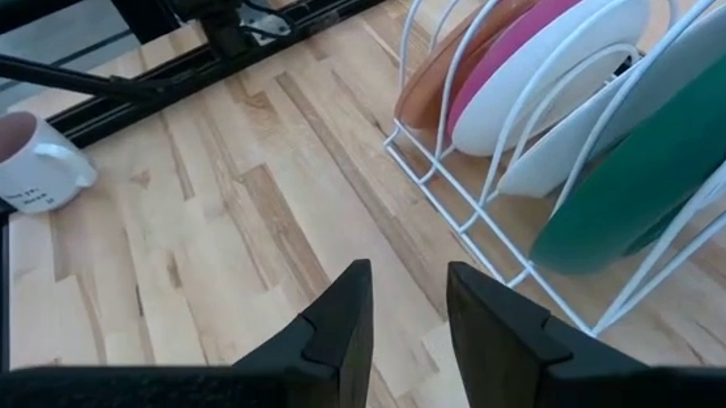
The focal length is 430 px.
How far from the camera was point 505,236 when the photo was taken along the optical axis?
40.3 centimetres

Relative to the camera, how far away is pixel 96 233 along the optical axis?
1.667 ft

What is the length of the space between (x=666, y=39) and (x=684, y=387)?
0.752 ft

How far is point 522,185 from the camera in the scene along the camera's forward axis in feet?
1.05

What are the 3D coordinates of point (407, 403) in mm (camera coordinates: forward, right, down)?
(339, 36, 161)

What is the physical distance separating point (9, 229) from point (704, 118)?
0.70m

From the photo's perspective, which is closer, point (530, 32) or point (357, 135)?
point (530, 32)

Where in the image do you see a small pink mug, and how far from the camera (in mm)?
[21, 161], 479 mm

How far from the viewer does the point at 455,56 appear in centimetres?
34.3

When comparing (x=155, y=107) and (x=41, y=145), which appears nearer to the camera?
(x=41, y=145)

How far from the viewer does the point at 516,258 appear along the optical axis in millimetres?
384

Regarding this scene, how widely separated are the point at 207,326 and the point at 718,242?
47.4cm

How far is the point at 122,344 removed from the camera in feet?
1.37

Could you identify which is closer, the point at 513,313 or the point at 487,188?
the point at 513,313

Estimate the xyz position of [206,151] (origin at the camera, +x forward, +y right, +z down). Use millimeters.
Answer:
(555, -203, -69)

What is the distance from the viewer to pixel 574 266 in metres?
0.28

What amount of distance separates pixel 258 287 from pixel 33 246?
0.31 meters

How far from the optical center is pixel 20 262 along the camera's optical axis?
1.657 ft
